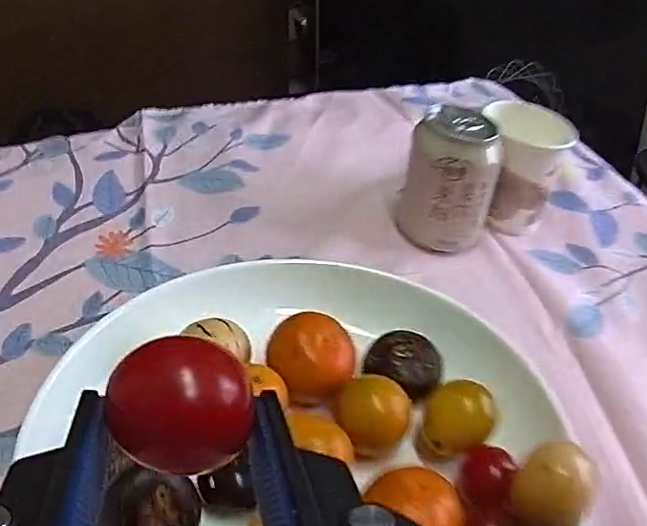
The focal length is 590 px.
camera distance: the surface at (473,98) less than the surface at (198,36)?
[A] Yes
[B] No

[A] Yes

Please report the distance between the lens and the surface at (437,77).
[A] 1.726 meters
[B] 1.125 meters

[B] 1.125 meters

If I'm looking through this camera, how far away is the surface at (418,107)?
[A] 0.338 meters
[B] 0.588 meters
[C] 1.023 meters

[B] 0.588 meters

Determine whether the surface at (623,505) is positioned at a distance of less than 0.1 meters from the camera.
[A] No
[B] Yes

[A] No

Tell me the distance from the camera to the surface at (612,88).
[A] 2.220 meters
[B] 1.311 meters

[B] 1.311 meters

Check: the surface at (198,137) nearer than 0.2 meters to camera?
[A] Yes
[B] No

[B] No

